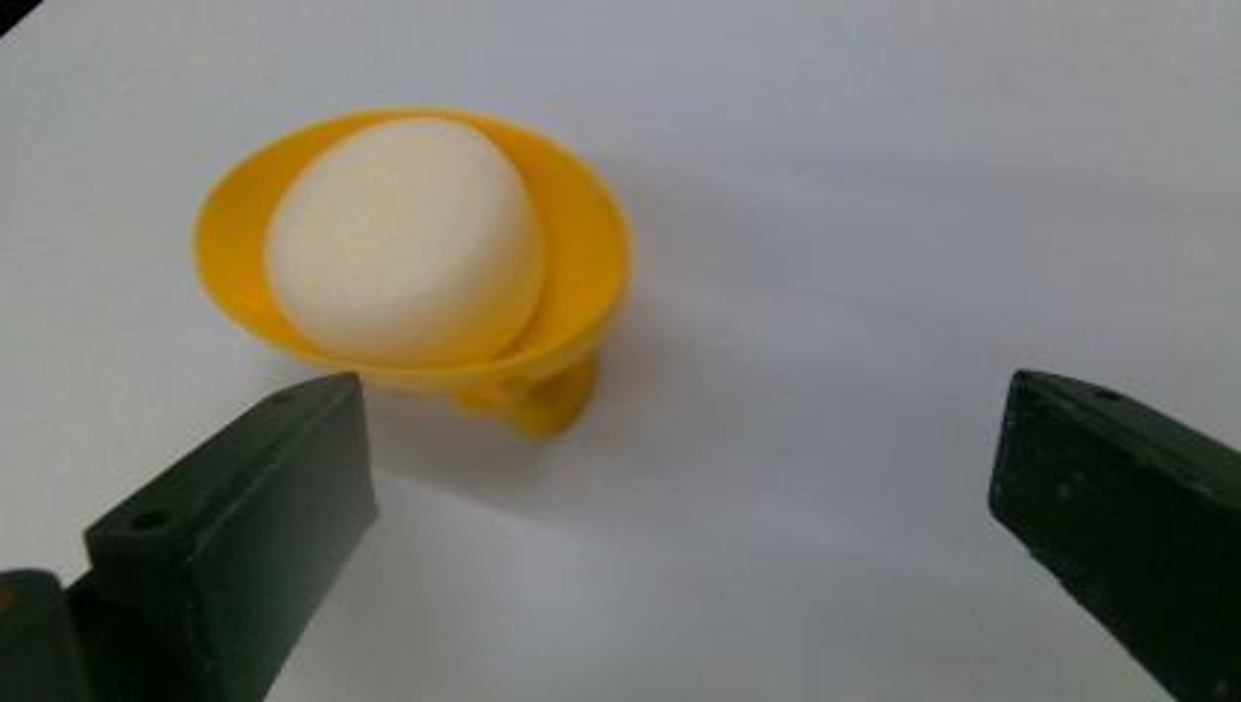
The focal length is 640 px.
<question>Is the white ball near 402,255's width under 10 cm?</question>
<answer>Yep</answer>
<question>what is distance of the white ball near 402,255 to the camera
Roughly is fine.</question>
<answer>Roughly 0.14 m</answer>
